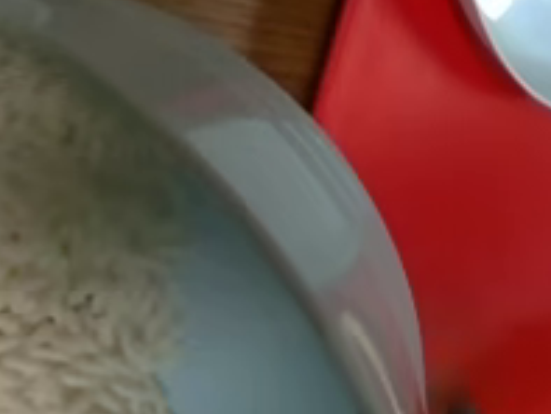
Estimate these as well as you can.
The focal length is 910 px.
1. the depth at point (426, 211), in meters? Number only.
0.317
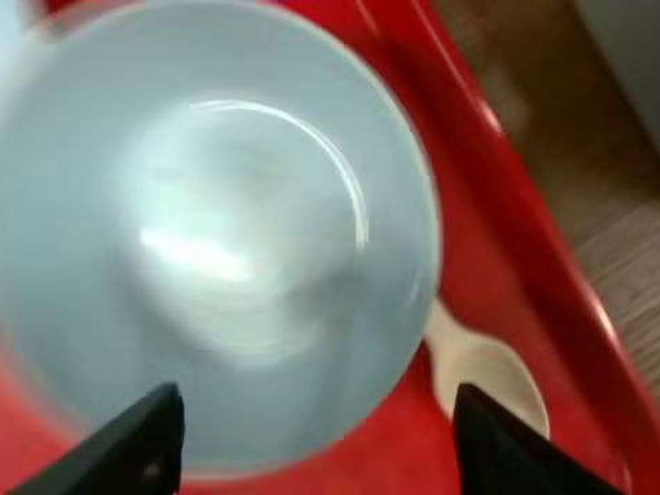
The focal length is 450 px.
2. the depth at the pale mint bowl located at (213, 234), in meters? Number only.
0.156
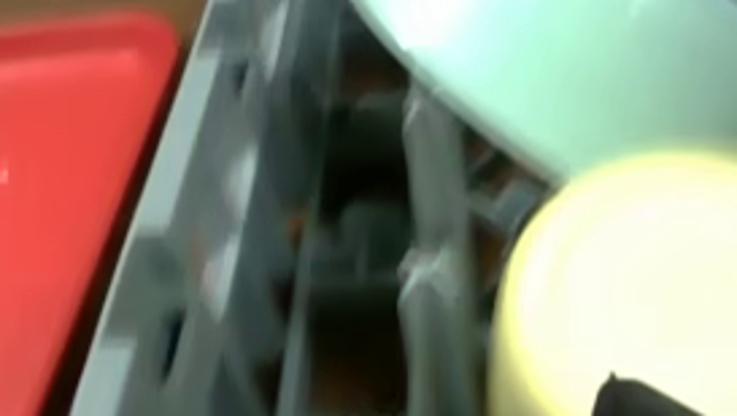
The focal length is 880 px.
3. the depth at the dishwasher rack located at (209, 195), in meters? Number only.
0.211
